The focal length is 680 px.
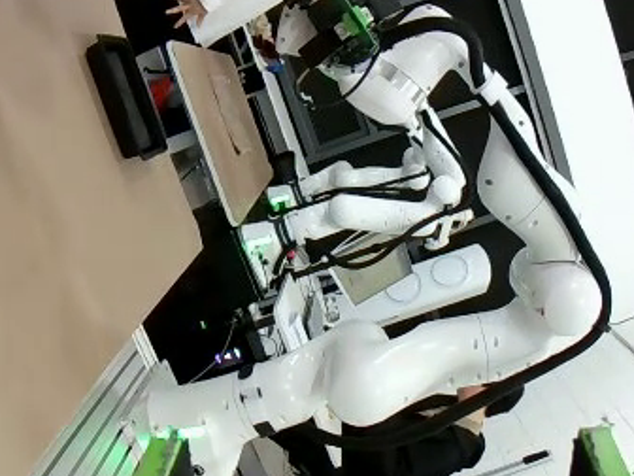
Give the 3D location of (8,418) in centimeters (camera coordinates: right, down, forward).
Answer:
(-23.5, 13.3, 47.0)

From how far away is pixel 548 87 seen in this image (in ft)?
15.122

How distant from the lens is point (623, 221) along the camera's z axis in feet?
15.896

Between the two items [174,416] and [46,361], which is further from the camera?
[174,416]

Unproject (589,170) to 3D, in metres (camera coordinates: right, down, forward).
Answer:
(2.000, -0.505, 4.753)

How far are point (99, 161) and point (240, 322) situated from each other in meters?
1.433

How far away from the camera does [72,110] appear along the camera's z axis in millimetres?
792

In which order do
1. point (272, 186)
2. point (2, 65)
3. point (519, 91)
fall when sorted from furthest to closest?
point (519, 91) > point (272, 186) > point (2, 65)

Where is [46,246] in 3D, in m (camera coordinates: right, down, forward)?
(-0.261, 0.007, 0.625)

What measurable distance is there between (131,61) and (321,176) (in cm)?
200.7

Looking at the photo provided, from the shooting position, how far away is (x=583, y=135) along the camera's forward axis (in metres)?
4.687

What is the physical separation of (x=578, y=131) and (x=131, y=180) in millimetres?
4380

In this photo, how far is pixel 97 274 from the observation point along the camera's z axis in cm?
72.1

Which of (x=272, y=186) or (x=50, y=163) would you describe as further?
(x=272, y=186)

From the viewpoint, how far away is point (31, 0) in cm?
74.6

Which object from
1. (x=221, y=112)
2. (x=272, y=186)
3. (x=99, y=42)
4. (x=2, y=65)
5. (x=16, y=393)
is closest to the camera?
(x=16, y=393)

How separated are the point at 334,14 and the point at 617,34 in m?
4.682

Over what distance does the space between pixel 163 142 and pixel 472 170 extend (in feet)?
14.177

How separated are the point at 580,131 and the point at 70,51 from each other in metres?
4.478

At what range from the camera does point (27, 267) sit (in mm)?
579

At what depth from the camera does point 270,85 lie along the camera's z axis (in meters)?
4.654

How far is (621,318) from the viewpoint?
198.26 inches

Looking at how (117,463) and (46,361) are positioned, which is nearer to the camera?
(46,361)
